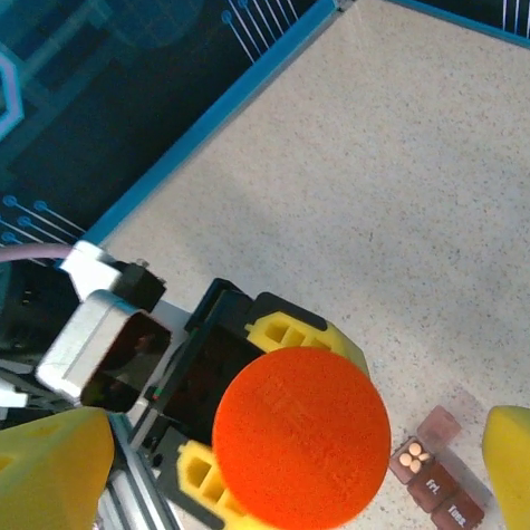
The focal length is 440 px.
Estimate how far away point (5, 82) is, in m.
0.57
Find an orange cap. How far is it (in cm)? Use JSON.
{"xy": [301, 426], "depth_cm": 11.7}
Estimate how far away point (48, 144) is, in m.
0.65
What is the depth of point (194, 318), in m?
0.23
